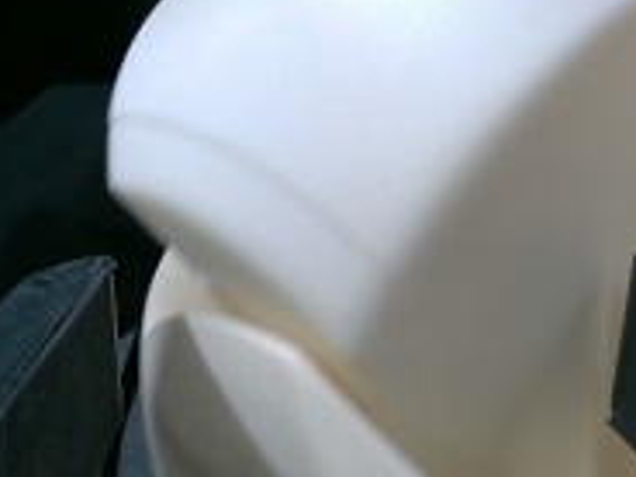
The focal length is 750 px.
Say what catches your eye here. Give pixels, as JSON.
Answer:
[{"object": "tilted white bowl", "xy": [406, 136]}]

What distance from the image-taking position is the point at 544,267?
0.335 ft

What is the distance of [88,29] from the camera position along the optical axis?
0.98 metres

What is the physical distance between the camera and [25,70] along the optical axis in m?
0.97

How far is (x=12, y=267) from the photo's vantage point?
29.8 cm

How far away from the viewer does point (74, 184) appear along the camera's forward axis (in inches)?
11.87

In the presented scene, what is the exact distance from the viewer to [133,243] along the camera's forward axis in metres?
0.32

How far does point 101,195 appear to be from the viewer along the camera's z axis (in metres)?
0.30
